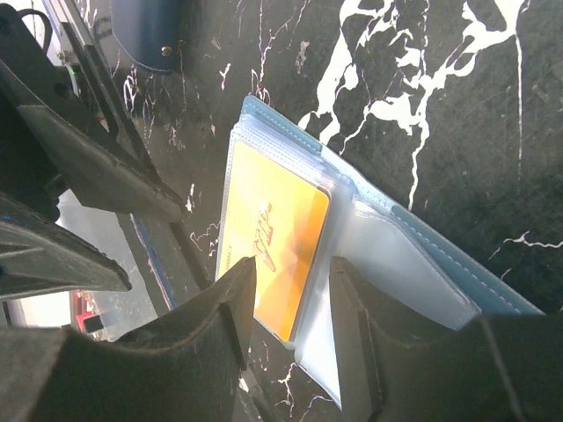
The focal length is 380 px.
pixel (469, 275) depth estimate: 11.1 centimeters
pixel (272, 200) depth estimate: 16.3 centimeters
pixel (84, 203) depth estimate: 21.3 centimeters
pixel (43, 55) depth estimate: 18.1 centimeters
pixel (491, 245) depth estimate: 10.9 centimeters
